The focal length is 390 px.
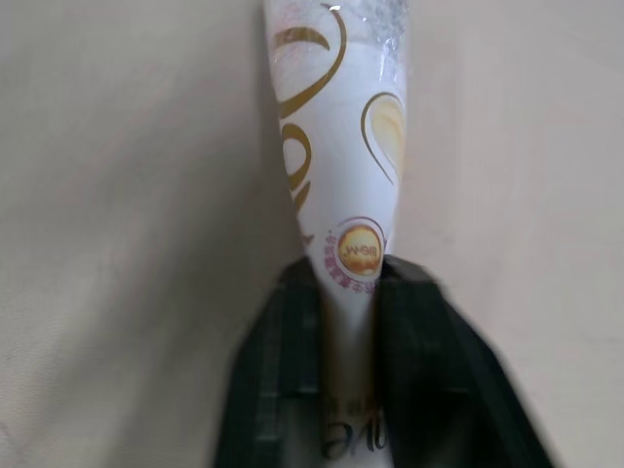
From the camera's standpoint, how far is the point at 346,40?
0.089 metres

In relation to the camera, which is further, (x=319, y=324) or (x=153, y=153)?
(x=153, y=153)

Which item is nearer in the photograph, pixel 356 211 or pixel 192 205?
pixel 356 211

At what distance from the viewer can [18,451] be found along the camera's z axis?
0.088m

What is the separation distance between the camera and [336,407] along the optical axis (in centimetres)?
7.3

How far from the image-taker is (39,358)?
0.094 meters

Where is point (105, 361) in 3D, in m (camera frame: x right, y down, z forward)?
(-0.051, 0.032, 0.096)

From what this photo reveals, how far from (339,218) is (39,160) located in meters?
0.090

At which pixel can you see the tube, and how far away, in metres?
(340, 145), 0.083 metres

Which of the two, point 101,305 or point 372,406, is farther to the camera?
point 101,305

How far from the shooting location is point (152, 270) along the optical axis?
0.346 ft

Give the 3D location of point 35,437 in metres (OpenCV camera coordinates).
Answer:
(-0.063, 0.048, 0.089)

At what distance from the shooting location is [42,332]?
0.094 metres

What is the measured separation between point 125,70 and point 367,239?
0.331 feet

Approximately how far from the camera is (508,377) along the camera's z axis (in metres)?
0.063

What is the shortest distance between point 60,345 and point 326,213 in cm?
7.6

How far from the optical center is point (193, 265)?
4.20 inches
